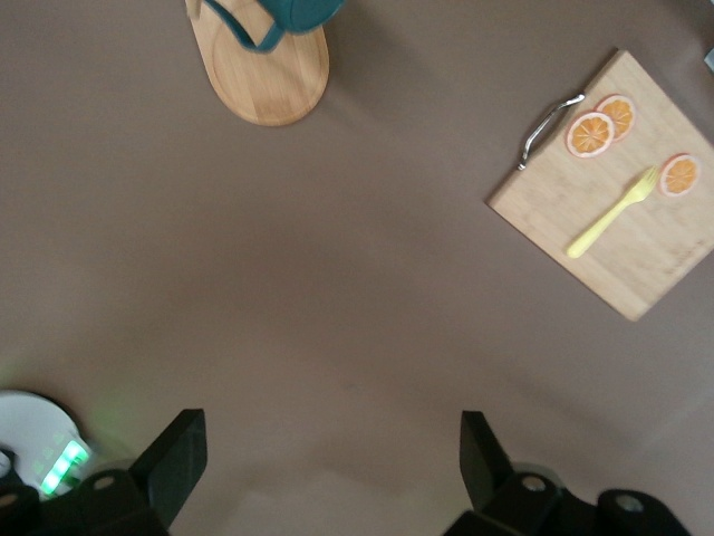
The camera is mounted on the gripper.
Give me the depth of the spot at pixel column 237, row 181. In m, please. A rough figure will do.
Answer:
About 0.54 meters.
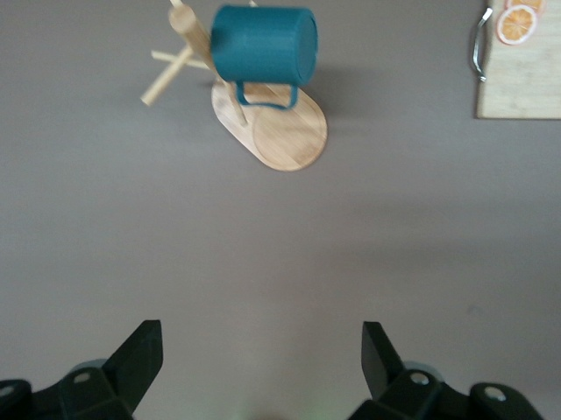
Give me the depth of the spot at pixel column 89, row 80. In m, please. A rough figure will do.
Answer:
About 0.60 meters.
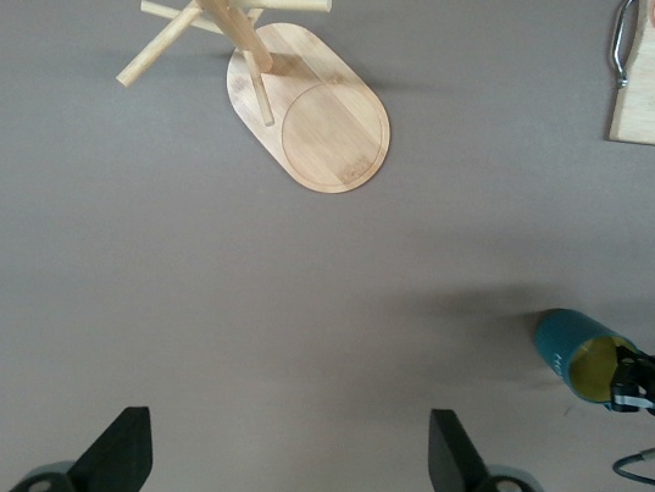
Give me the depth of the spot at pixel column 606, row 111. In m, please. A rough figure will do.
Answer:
About 0.57 meters.
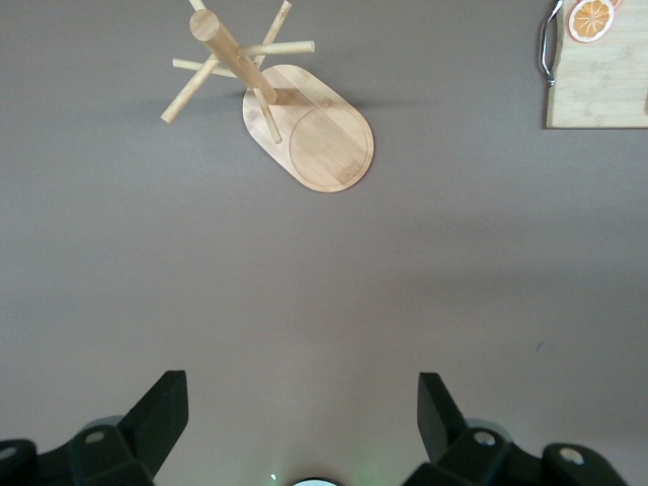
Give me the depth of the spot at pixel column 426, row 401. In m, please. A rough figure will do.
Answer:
About 0.14 meters.
